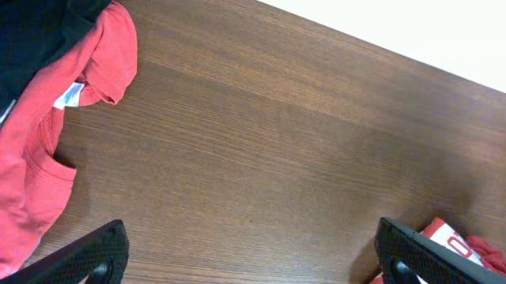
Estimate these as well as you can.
Prompt: After going 10 centimetres forward, am I still short of the small white label located at (67, 99)?
Response: yes

Prompt: After going 10 centimetres forward, am I still short of the orange-red cloth located at (97, 64)?
Response: yes

Prompt: Tell me which way, left or right, the TCP should go for the orange-red cloth located at (97, 64).
Response: left

Prompt: left/right distance from the fingertips to the small white label located at (67, 99)
No need to be exact.
Response: left 22 centimetres

